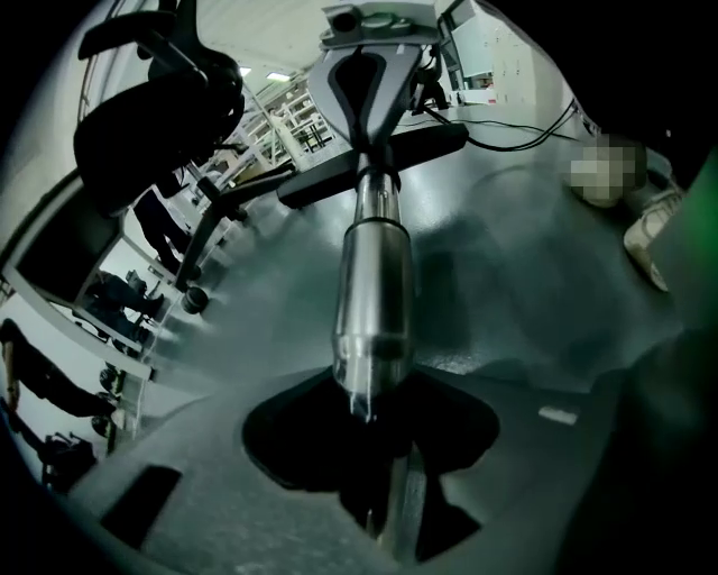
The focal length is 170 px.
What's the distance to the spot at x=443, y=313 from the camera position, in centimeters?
The spot at x=443, y=313 sits about 13.5 cm away.

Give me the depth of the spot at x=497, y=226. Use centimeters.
15.9 cm, roughly.

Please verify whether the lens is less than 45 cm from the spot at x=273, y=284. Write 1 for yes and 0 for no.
1

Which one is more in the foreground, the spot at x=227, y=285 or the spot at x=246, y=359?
The spot at x=246, y=359 is the nearer one.

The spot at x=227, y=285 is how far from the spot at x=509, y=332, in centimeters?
Around 50.5 cm, point to point.

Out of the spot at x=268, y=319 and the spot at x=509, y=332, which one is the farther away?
the spot at x=268, y=319

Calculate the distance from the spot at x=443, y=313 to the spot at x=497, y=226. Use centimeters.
12.9 cm or so.

